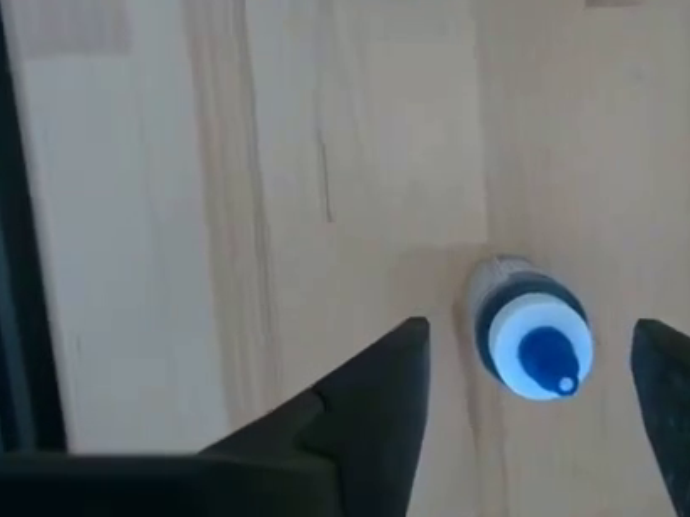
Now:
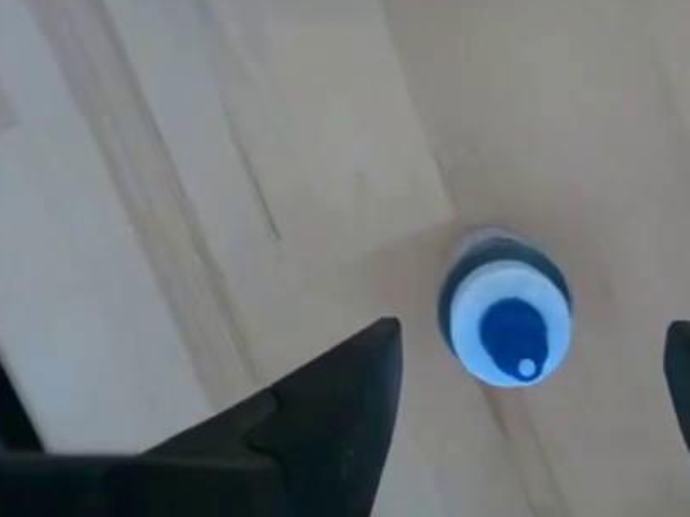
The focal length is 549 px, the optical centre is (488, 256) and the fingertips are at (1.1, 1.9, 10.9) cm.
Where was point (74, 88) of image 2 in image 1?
[191, 33]
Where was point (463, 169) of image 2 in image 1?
[508, 201]
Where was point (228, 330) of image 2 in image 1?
[260, 298]
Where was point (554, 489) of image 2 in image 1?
[504, 503]
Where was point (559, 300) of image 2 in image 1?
[587, 336]
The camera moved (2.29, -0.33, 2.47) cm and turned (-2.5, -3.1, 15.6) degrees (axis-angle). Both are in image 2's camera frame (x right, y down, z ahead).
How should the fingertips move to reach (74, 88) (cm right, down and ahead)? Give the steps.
Same point in image 1: (191, 33)
Lens distortion: small
Without the rotation = (191, 33) rotated by (2.5, 3.1, -15.6) degrees = (173, 96)
Parallax in x = 173 - 74 = 99 px
Pixels from centre = 173 - 488 = -315 px
Depth = (focal length * move right - pixels from centre * move ahead) / parallax = (549 * 2.29 - (-315) * 2.47) / 99 = (1257.21 - (-778.05)) / 99 = 2035.26 / 99 = 20.6 cm
Right of the camera: about -15.7 cm
Down from the camera: about -6.4 cm
From the fingertips = (right, down, depth) - fingertips = (-15.7, -6.4, 20.6) - (1.1, 1.9, 10.9) = (-16.8, -8.3, 9.7) cm
Between the fingers? no
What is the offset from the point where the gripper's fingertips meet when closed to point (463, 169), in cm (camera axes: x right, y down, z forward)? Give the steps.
Same point in image 1: (508, 201)
Lens distortion: small
Without the rotation = (508, 201) rotated by (2.5, 3.1, -15.6) degrees = (519, 169)
Parallax in x = 519 - 463 = 56 px
Pixels from centre = 519 - 488 = 31 px
Depth = (focal length * move right - pixels from centre * move ahead) / parallax = (549 * 2.29 - 31 * 2.47) / 56 = (1257.21 - 76.57) / 56 = 1180.64 / 56 = 21.1 cm
Right of the camera = (x - centre x) * depth / focal length = (463 - 488) * 21.1 / 549 = -1.0 cm
Down from the camera = (y - centre y) * depth / focal length = (169 - 256) * 21.1 / 549 = -3.3 cm
From the fingertips = (right, down, depth) - fingertips = (-1.0, -3.3, 21.1) - (1.1, 1.9, 10.9) = (-2.1, -5.2, 10.2) cm
Between the fingers? no
